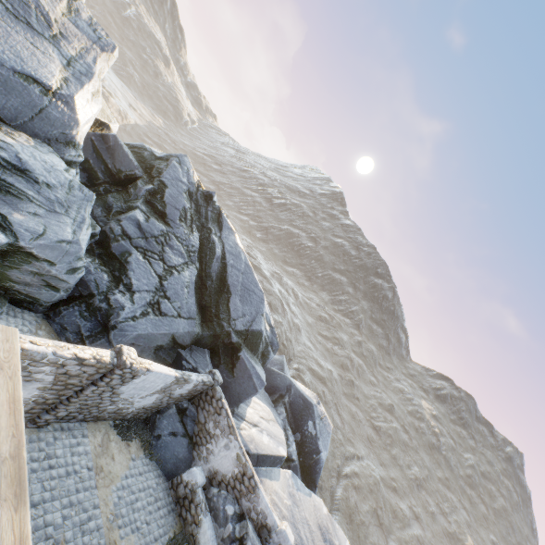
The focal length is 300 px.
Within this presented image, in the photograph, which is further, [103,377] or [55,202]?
[55,202]

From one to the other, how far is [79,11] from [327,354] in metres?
54.8

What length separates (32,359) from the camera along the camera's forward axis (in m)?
5.94

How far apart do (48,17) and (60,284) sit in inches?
431

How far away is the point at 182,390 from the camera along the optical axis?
38.7ft

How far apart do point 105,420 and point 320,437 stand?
579 inches

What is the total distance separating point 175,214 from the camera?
15.4 m

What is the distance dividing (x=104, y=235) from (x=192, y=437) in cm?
946

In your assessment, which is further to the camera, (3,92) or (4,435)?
(3,92)

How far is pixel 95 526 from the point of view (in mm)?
7957

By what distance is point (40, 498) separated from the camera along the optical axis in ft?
23.4

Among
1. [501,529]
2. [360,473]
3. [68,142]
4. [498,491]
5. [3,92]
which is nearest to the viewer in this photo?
[3,92]

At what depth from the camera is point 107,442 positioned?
9.90m

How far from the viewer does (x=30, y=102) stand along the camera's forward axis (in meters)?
10.1

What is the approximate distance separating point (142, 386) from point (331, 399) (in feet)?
130

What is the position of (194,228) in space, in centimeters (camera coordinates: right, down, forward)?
(-431, -244, 1624)

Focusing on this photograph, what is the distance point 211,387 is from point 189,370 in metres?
1.74

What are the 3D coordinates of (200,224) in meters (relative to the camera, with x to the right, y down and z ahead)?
(-4.26, -2.81, 17.28)

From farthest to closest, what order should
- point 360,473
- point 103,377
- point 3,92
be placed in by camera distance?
1. point 360,473
2. point 3,92
3. point 103,377

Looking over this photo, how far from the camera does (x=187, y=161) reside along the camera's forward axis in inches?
699

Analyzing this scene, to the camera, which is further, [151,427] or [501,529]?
[501,529]

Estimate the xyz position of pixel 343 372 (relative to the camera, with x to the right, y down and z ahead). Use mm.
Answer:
(13563, 19179, 57009)

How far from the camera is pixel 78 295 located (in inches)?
433
